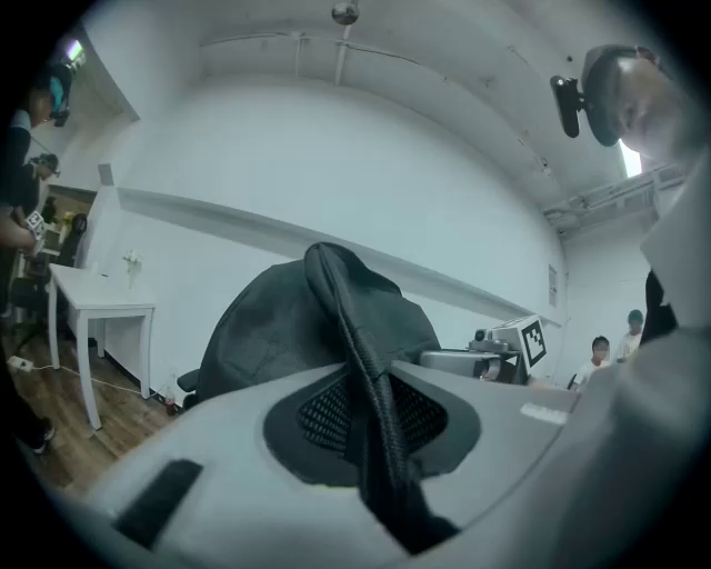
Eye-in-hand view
Give the depth of the spot at (398, 249) relative to the camera. Report lengths in mm. 1002
Give me the range from the camera to the spot at (319, 170). Report lengths in mm. 907
Quick one: depth of the spot at (456, 321) in mm? 1274
